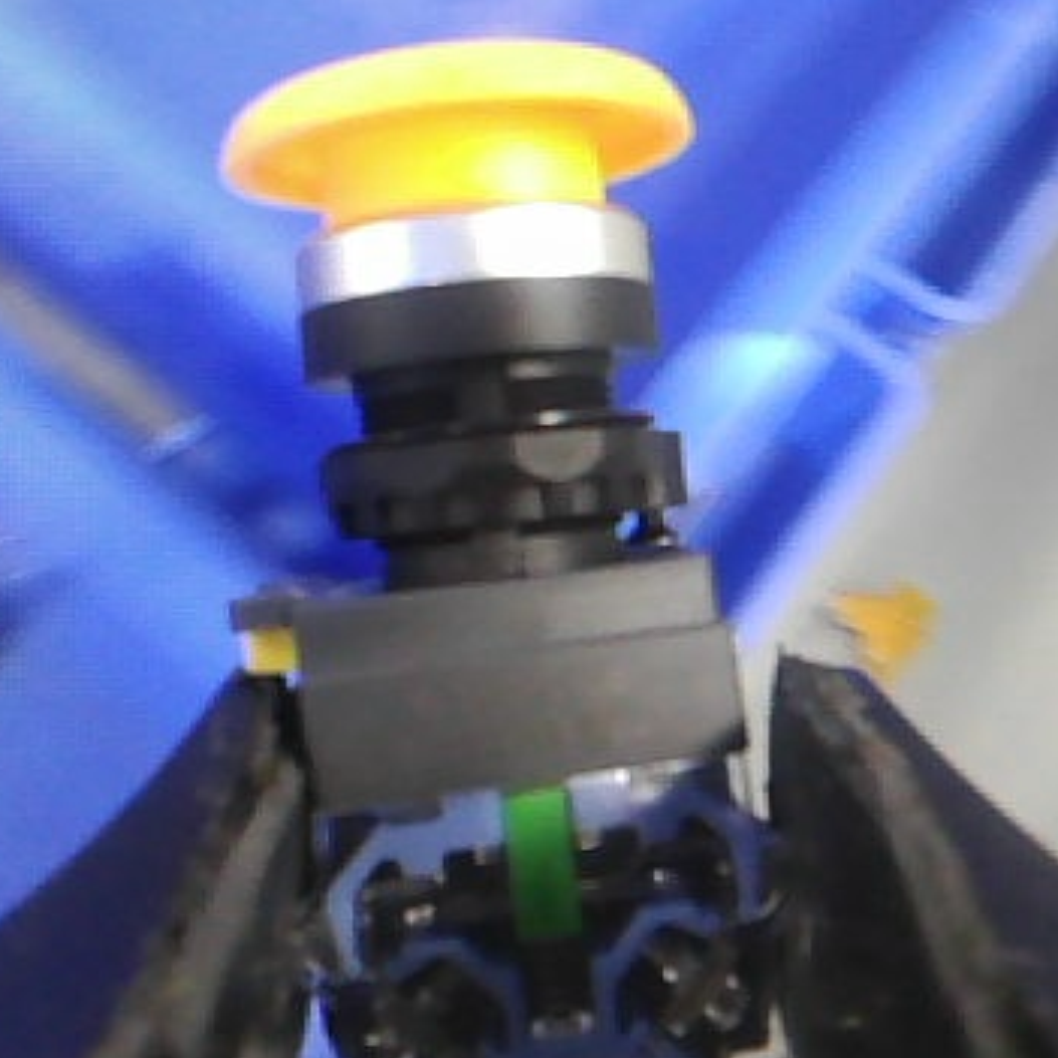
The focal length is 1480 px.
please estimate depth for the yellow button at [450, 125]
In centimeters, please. 11.3 cm
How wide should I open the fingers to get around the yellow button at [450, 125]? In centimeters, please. 1.3 cm
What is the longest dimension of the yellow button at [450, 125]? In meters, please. 0.038 m
